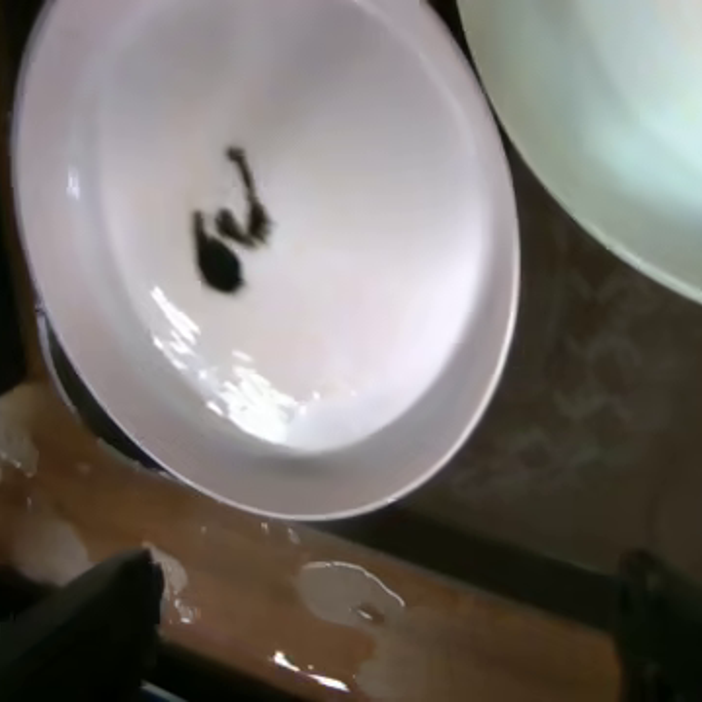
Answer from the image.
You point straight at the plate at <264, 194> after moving 40mm left and 31mm up.
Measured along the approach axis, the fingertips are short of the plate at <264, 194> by 138mm.
